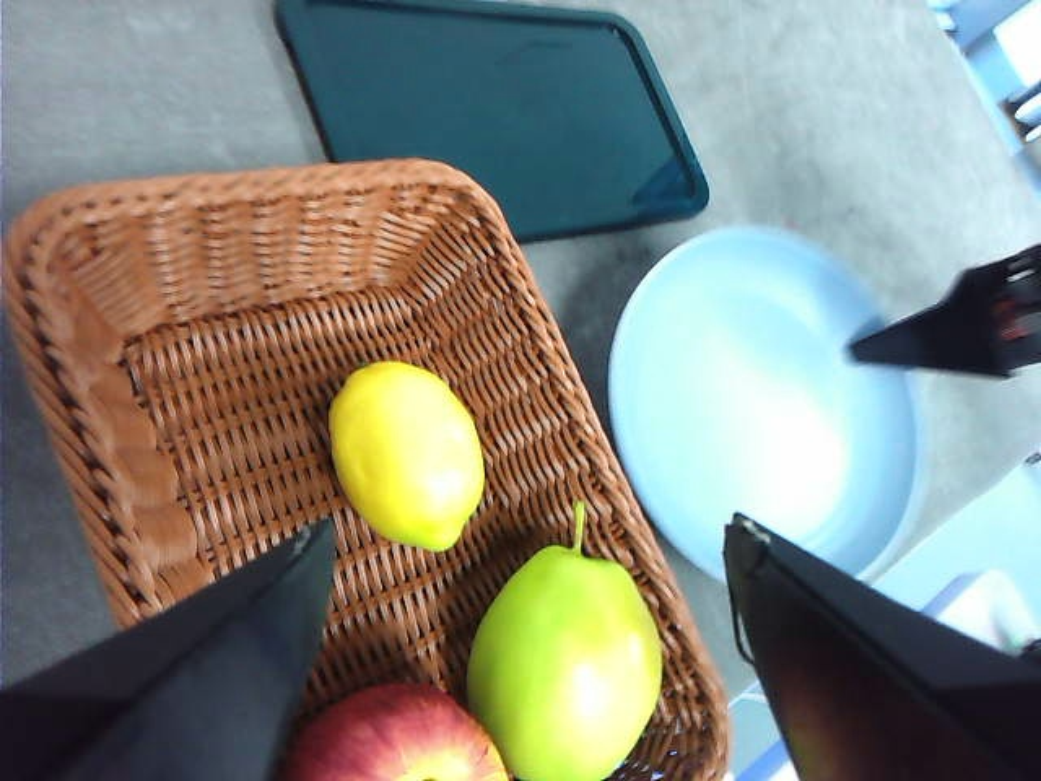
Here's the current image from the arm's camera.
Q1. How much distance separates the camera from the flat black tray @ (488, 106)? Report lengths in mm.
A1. 441 mm.

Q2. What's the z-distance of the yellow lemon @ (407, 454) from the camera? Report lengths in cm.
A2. The depth is 27.7 cm.

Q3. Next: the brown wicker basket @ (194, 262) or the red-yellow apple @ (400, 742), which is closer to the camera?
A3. Should be the red-yellow apple.

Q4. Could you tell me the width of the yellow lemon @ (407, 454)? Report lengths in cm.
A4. Something like 5.7 cm.

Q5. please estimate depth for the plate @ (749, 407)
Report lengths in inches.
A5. Approximately 18.6 in.

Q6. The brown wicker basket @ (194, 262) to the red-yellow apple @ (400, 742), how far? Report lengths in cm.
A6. Best guess: 19.3 cm.

